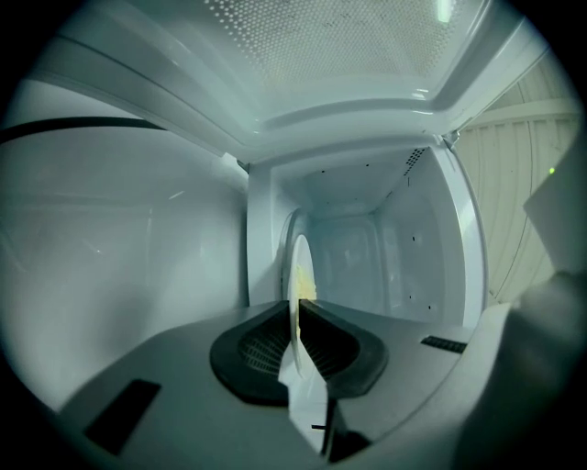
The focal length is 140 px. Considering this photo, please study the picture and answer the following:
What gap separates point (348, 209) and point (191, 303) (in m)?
0.318

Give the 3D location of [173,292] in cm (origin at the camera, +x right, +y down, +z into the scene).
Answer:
(-8.4, 4.1, 7.4)

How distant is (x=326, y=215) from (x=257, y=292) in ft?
0.836

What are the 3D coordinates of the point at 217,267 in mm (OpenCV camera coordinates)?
(-69, 30, 113)

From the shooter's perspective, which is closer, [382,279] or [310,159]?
[310,159]

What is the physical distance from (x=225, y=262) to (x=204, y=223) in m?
0.041

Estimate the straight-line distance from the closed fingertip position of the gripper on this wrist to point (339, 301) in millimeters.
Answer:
258

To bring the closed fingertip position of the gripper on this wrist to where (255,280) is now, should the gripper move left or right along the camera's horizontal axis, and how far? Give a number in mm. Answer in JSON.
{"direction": "left", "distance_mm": 45}

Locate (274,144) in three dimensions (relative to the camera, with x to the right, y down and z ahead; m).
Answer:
(-0.018, -0.079, 0.110)

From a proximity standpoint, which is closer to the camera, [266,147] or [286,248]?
[266,147]

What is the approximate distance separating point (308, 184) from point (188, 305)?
0.197 meters

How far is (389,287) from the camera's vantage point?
0.884 feet

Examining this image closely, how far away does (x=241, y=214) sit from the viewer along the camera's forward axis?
0.150 metres

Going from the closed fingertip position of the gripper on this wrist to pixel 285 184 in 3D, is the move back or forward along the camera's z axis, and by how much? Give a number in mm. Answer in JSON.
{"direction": "forward", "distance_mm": 49}

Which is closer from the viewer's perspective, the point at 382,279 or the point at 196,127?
the point at 196,127

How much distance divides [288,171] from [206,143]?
8.3cm

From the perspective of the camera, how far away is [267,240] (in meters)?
0.126

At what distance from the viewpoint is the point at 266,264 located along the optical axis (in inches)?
4.83

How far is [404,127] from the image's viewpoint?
8.4 cm

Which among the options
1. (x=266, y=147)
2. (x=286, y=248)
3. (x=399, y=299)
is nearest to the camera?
(x=266, y=147)

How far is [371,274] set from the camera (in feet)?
0.992

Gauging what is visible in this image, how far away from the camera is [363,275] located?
0.308m

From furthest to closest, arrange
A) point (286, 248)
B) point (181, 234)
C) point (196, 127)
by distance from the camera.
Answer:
point (286, 248)
point (181, 234)
point (196, 127)

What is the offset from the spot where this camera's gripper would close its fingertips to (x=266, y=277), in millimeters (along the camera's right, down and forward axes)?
(-34, -14, 11)

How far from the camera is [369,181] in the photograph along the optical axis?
0.182m

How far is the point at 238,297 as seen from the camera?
5.12 inches

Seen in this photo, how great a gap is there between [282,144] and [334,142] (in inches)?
1.91
